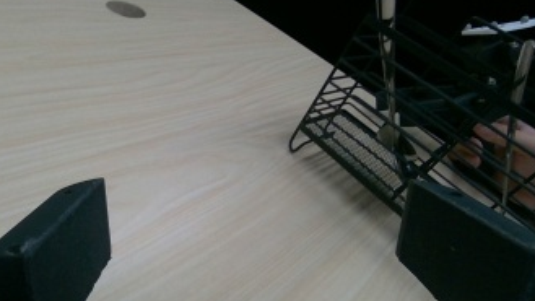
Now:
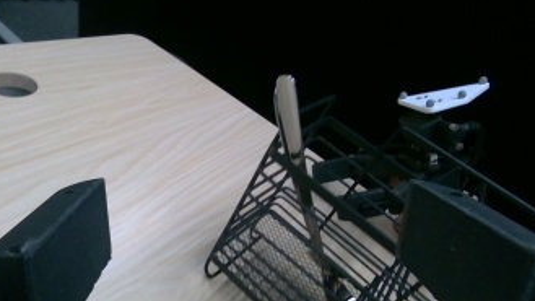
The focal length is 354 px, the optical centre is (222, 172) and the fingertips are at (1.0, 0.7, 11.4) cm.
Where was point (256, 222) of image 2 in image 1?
[330, 117]
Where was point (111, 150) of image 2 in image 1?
[208, 62]
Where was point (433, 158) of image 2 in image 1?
[491, 80]
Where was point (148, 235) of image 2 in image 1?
[242, 118]
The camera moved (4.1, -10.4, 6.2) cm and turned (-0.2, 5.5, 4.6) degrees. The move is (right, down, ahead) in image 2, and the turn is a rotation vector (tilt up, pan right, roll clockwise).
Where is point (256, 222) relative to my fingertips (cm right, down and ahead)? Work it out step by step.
In image 1: (330, 117)
Lens distortion: small
With the camera's turn undone = (330, 117) rotated by (0.2, -5.5, -4.6) degrees = (289, 110)
Shift in y = 110 − 222 = -112 px
Pixels from centre = 110 − 172 = -62 px
Depth = (focal length × move down − pixels from centre × move ahead) / shift = (354 × (-10.4) − (-62) × 6.2) / (-112) = (-3681.6 − (-384.4)) / (-112) = -3297.2 / (-112) = 29.4 cm
Right of the camera = (x − centre x) × depth / focal length = (256 − 222) × 29.4 / 354 = 2.8 cm
Down from the camera = (y − centre y) × depth / focal length = (222 − 172) × 29.4 / 354 = 4.2 cm
Offset = (right, down, depth) − fingertips = (2.8, 4.2, 29.4) − (1.0, 0.7, 11.4) = (1.8, 3.5, 18.0) cm
Is that point where the fingertips would close? no
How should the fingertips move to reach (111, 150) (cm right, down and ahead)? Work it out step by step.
In image 1: (208, 62)
Lens distortion: small
With the camera's turn undone = (208, 62) rotated by (0.2, -5.5, -4.6) degrees = (165, 62)
Shift in y = 62 − 150 = -88 px
Pixels from centre = 62 − 172 = -110 px
Depth = (focal length × move down − pixels from centre × move ahead) / shift = (354 × (-10.4) − (-110) × 6.2) / (-88) = (-3681.6 − (-682)) / (-88) = -2999.6 / (-88) = 34.1 cm
Right of the camera = (x − centre x) × depth / focal length = (111 − 222) × 34.1 / 354 = -10.7 cm
Down from the camera = (y − centre y) × depth / focal length = (150 − 172) × 34.1 / 354 = -2.1 cm
Offset = (right, down, depth) − fingertips = (-10.7, -2.1, 34.1) − (1.0, 0.7, 11.4) = (-11.7, -2.8, 22.7) cm
Is that point where the fingertips would close? no
